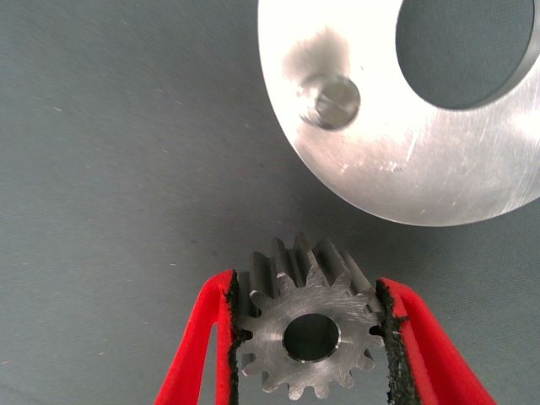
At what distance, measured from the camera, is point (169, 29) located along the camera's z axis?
105 mm

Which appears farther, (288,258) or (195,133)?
(195,133)

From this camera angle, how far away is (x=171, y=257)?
0.132m

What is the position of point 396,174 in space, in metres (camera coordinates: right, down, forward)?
(0.044, -0.012, 0.119)

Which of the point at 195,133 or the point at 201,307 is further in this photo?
the point at 195,133

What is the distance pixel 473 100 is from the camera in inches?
4.61

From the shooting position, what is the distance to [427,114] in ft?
0.372

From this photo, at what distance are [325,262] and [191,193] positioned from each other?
59 mm

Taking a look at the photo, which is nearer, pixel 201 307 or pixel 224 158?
pixel 201 307

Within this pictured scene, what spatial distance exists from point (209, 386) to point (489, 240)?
13.9cm

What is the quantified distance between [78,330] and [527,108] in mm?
197

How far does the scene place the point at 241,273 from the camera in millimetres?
103

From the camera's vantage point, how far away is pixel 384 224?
0.434ft

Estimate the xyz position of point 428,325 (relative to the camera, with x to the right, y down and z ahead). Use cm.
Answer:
(3.5, 2.7, 7.4)

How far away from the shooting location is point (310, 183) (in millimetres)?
125

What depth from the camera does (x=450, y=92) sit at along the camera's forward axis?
11.5 centimetres

